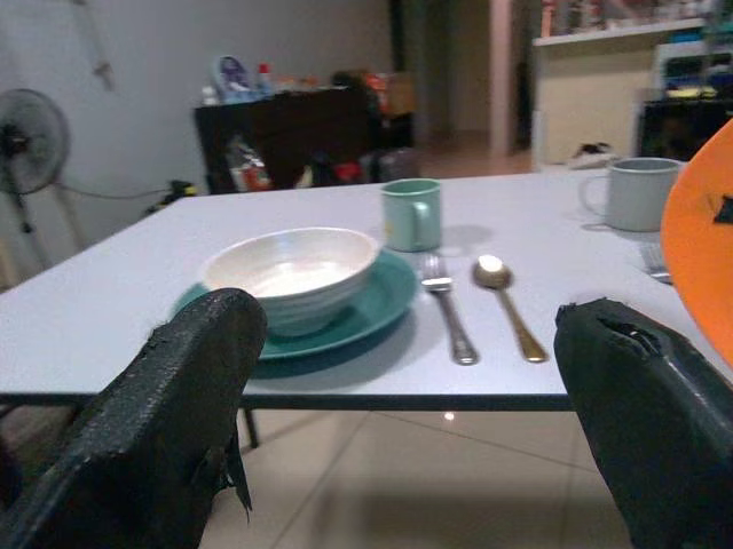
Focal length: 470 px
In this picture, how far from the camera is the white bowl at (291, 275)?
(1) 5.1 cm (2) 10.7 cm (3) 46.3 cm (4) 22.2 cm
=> (3)
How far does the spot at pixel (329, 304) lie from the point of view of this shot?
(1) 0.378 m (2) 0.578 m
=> (1)
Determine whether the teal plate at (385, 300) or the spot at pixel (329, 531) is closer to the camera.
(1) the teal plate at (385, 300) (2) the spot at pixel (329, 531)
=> (1)
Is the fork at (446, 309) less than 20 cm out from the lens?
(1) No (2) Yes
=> (1)
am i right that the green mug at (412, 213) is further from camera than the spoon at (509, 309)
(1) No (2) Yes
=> (2)
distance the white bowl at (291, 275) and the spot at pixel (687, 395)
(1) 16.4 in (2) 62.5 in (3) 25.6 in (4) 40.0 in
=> (1)
